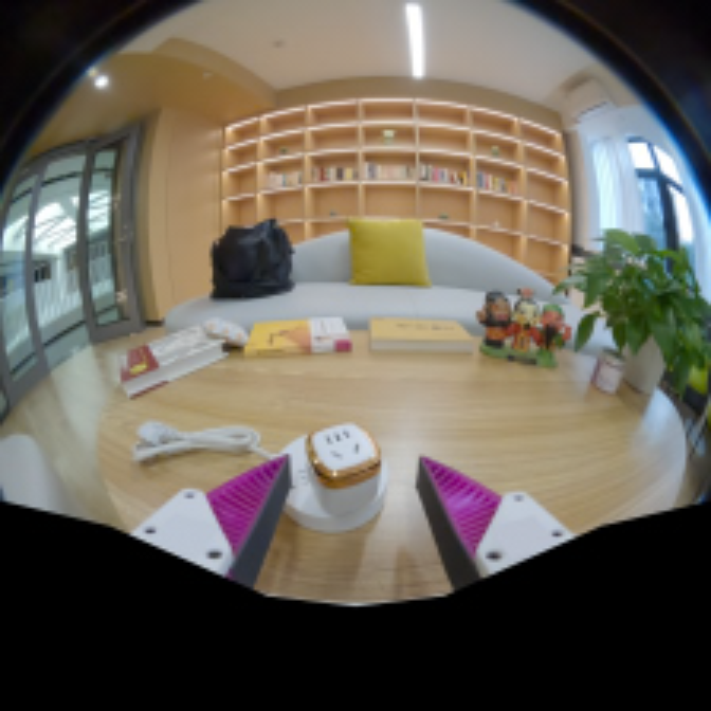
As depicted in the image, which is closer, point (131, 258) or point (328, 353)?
point (328, 353)

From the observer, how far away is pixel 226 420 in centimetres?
32.3

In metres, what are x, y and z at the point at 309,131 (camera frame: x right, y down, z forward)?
(-0.483, -2.308, 2.139)

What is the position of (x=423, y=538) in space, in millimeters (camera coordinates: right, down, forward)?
(55, 149, 184)

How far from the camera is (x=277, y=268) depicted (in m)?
1.124

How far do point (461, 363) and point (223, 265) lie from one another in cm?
99.4

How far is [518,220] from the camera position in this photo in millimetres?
2323

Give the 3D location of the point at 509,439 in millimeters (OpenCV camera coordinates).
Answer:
(184, 102, 286)

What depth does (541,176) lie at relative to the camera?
2.005 m

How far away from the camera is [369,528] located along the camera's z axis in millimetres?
196

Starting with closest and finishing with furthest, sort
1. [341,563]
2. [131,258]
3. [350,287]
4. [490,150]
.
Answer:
[341,563] < [350,287] < [131,258] < [490,150]

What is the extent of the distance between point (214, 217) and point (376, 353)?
2.967 m

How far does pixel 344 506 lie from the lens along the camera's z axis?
0.171 m

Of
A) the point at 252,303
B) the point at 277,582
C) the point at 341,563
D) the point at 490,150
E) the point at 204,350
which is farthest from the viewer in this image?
the point at 490,150

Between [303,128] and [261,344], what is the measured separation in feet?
9.383

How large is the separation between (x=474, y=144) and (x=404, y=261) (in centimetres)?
199.6

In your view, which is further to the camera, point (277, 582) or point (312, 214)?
point (312, 214)

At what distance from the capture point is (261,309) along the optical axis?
37.16 inches

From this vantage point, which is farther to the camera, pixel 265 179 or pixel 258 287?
pixel 265 179

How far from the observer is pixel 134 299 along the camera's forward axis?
1.807 m

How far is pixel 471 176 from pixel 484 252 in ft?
5.045

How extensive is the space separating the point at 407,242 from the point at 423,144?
1.877m

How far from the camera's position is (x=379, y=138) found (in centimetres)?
223.4
